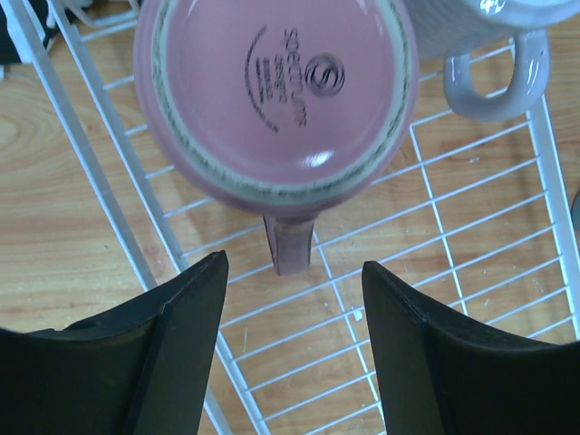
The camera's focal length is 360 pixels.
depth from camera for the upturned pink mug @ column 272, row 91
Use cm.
Approximately 10.2 centimeters
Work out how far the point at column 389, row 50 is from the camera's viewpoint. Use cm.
Approximately 10.4 centimeters
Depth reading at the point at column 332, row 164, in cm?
Approximately 10.6 centimeters
